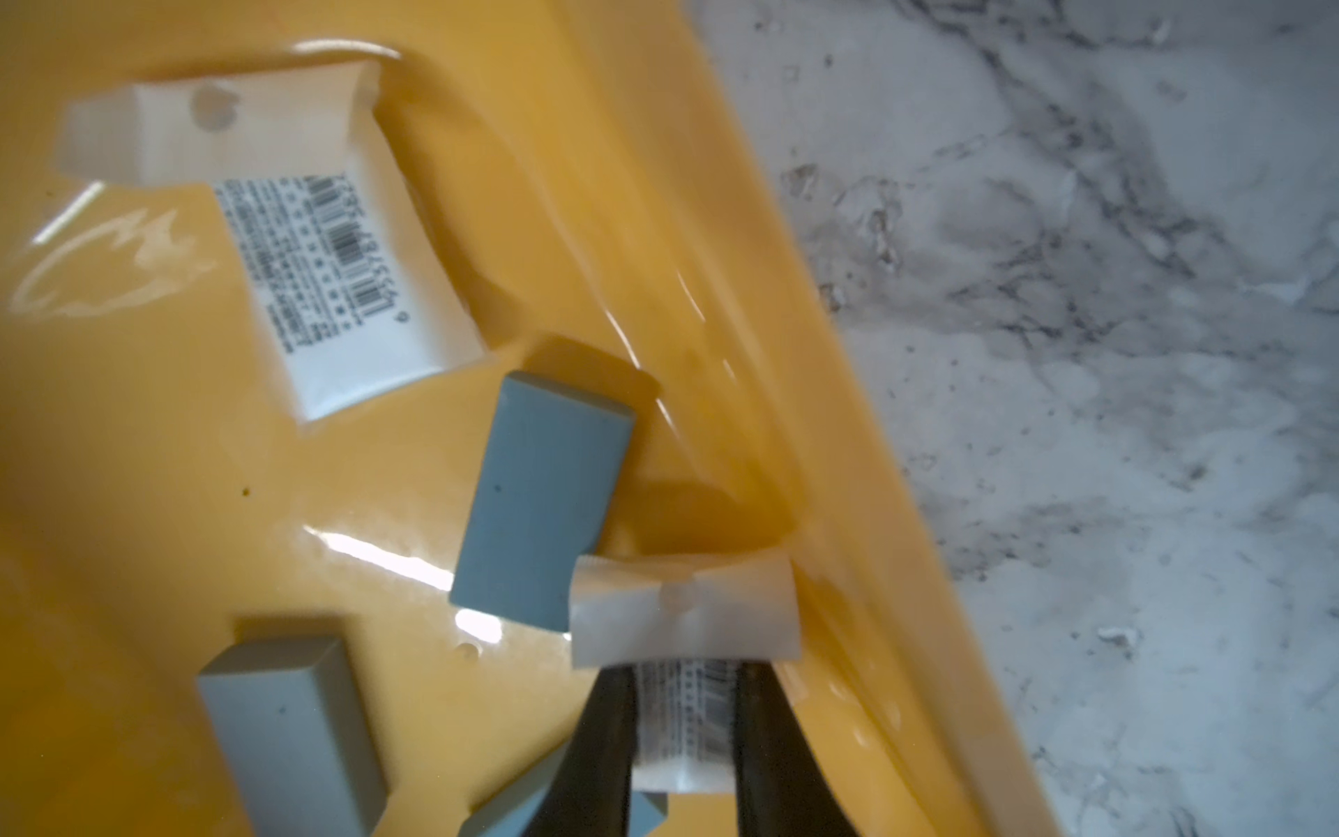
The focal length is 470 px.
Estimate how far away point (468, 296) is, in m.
0.09
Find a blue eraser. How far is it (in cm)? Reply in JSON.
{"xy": [523, 789], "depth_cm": 10.7}
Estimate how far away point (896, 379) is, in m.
0.10
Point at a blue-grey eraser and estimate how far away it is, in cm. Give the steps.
Pixel: (560, 434)
Endpoints: (511, 619), (572, 388)
Size in the image = sqrt((572 - 511)^2 + (619 - 388)^2) = 239 px
True size ≈ 4.2 cm
Depth = focal length * true size / size in the image = 470 * 4.2 / 239 = 8.3 cm
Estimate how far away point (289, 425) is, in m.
0.09
